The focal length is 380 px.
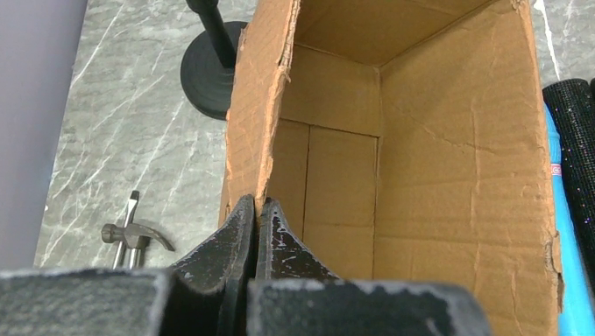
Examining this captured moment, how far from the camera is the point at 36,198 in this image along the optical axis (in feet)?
1.20

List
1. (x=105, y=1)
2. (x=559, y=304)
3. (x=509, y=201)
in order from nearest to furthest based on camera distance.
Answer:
(x=559, y=304)
(x=509, y=201)
(x=105, y=1)

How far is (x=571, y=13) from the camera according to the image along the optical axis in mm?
393

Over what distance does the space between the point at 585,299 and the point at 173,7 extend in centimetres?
47.4

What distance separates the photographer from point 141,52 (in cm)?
40.9

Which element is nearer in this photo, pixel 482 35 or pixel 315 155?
pixel 482 35

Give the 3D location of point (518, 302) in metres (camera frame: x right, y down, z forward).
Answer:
(0.116, 0.071, 0.205)

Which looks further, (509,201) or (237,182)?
(509,201)

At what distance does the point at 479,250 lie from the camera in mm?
230

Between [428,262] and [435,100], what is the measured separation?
11.3 cm

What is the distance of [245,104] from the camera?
17.9 centimetres

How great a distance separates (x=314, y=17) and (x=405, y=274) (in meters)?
0.19

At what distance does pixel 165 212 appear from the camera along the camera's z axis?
358 millimetres

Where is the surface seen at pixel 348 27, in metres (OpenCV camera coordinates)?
(0.036, -0.100, 0.269)

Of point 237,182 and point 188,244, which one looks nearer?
point 237,182

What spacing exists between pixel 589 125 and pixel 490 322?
211mm

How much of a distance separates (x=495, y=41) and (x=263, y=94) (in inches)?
6.29

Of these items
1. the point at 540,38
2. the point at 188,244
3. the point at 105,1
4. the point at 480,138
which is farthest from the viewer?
the point at 105,1

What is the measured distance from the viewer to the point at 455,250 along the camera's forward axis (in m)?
0.24

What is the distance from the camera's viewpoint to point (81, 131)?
386 mm

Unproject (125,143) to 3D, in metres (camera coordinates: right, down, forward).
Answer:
(-0.177, -0.026, 0.380)

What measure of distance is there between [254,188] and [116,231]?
0.25m

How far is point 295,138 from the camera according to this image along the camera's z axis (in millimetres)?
289
